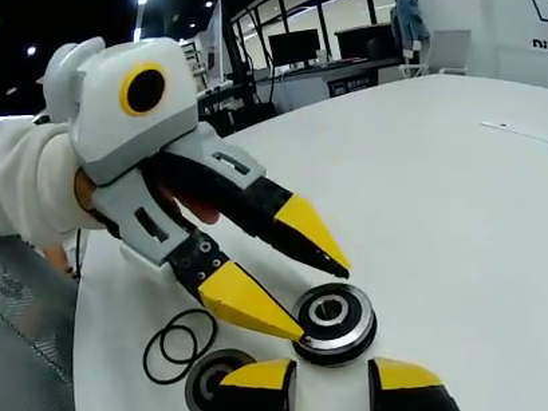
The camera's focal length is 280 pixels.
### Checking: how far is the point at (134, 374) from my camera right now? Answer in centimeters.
~14.2 centimeters

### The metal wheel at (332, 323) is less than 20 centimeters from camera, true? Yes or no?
Yes

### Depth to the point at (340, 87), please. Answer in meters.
~2.056 meters

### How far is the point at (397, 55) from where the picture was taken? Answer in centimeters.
~215.8 centimeters

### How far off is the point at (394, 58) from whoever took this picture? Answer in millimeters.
~2116 millimeters

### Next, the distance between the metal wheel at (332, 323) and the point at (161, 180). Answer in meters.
~0.128 meters

